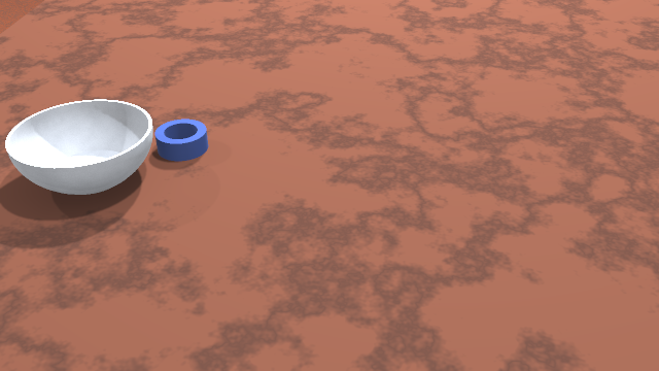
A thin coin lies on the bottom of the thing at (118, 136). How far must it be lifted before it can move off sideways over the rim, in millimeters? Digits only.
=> 41
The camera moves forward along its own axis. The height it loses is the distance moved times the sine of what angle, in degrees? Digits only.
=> 34
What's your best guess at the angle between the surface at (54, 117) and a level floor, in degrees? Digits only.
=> 80
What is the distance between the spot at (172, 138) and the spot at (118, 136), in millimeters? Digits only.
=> 51
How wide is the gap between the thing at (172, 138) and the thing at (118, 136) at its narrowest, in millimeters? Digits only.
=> 11
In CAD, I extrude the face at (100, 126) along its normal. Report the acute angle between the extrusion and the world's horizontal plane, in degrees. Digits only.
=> 31
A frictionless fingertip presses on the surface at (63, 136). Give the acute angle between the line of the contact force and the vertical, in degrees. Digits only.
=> 55
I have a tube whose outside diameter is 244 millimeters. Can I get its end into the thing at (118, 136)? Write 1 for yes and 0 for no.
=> 0
